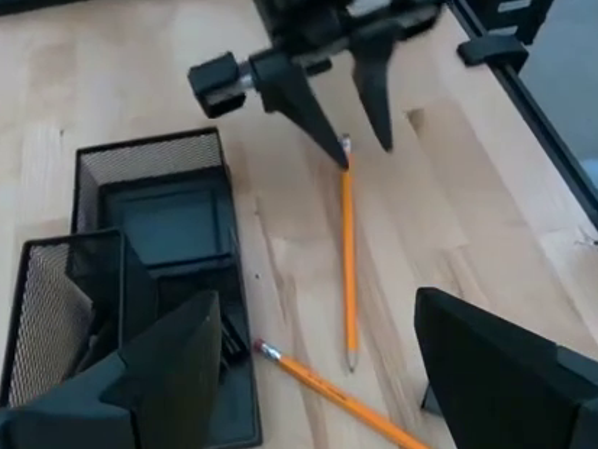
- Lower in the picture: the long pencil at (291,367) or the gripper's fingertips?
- the long pencil at (291,367)
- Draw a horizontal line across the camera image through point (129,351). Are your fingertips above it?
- yes
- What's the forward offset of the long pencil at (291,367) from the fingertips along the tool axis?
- 145 mm
